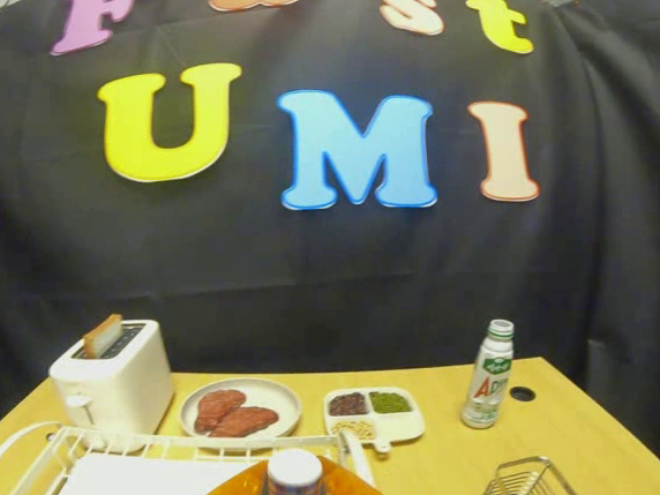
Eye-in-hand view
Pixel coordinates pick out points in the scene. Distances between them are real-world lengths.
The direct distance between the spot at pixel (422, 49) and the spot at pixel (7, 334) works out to 1321 millimeters.
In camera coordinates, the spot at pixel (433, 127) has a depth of 842 millimeters.
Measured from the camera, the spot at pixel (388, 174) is 823 millimeters away.
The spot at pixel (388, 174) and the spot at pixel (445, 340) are 469 millimeters apart.
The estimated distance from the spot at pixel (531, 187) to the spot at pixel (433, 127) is 314 millimeters.
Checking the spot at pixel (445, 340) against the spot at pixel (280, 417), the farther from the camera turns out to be the spot at pixel (445, 340).
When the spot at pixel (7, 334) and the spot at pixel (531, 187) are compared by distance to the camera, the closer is the spot at pixel (7, 334).
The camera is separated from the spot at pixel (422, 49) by 832 millimeters.
